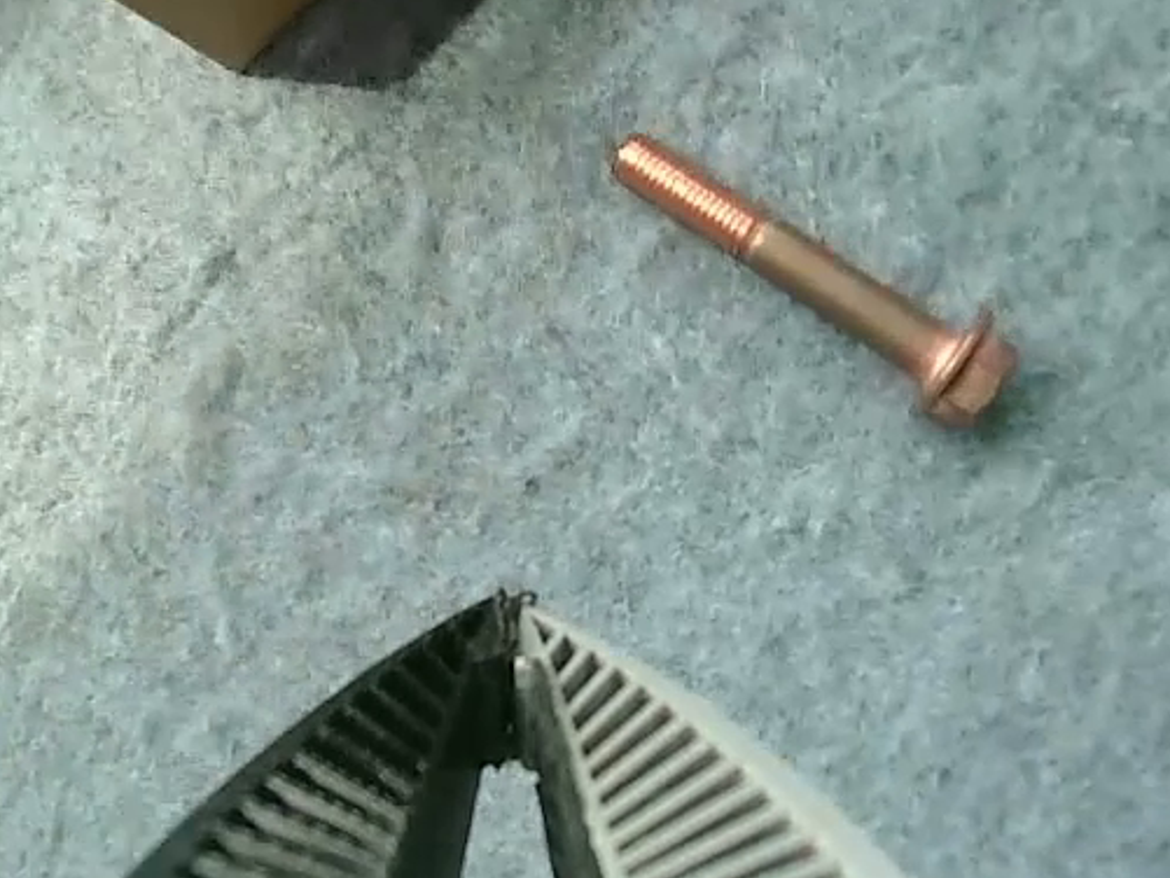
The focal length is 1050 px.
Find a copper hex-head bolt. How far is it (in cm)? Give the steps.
Location: (958, 365)
Opposite edges: (685, 157), (997, 391)
Apparent size = √((997 − 685)² + (391 − 157)²) = 390 px
Physical size ≈ 6.6 cm
Distance from the camera = focal length × physical size / apparent size = 1050 × 6.6 / 390 = 17.8 cm
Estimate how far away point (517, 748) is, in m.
0.123
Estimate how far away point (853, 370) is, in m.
0.184
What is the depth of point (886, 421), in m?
0.183
